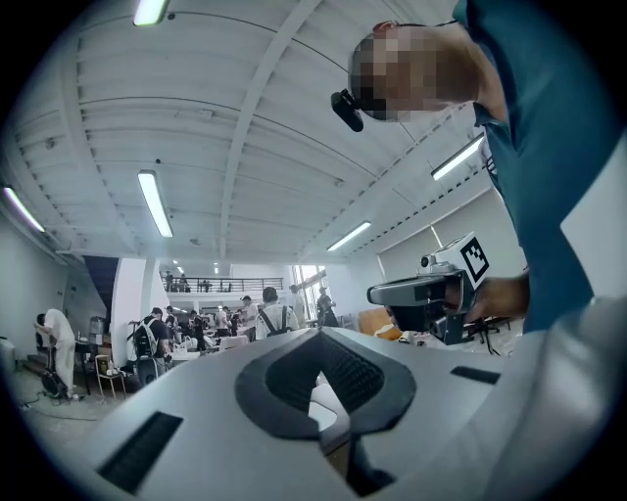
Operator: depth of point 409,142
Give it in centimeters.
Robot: The depth is 141.1 centimeters.
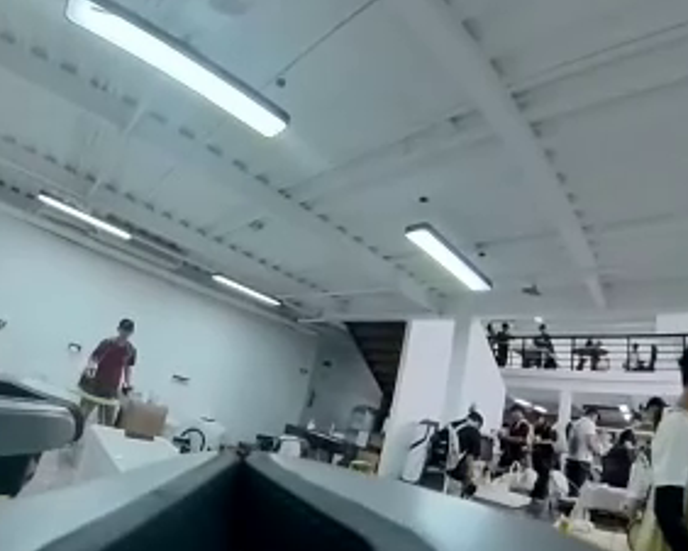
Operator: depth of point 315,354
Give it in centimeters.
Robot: The depth is 559.7 centimeters.
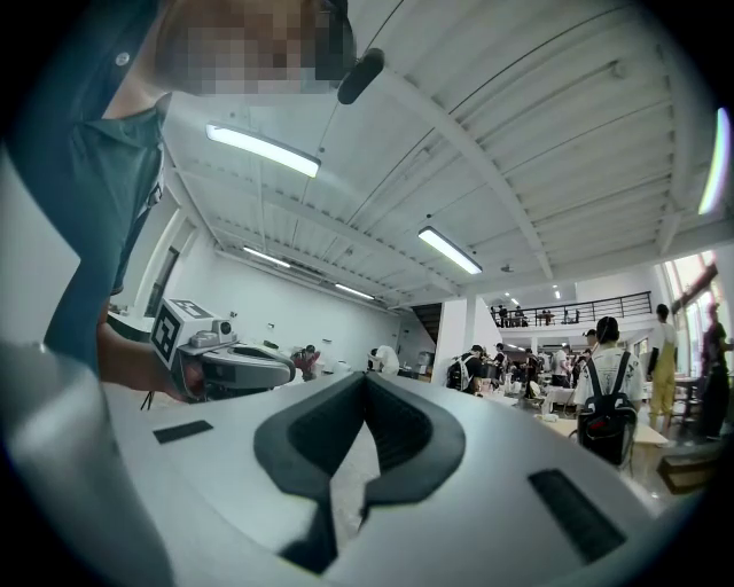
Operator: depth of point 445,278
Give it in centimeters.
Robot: The depth is 337.0 centimeters.
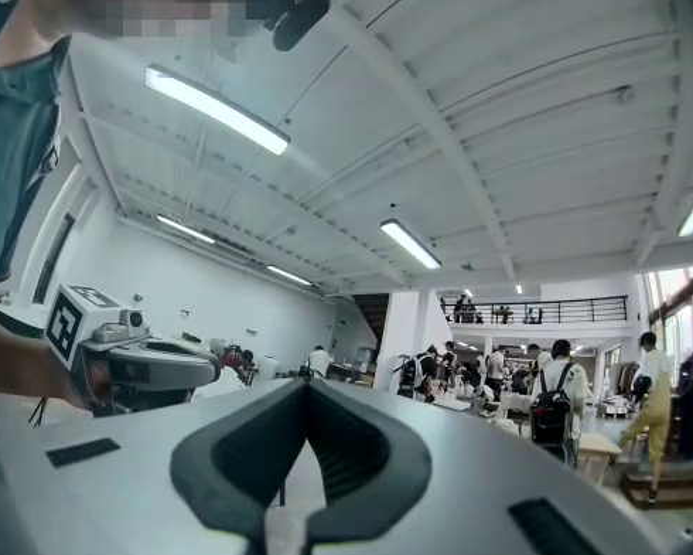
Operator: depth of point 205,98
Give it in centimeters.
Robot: The depth is 94.2 centimeters.
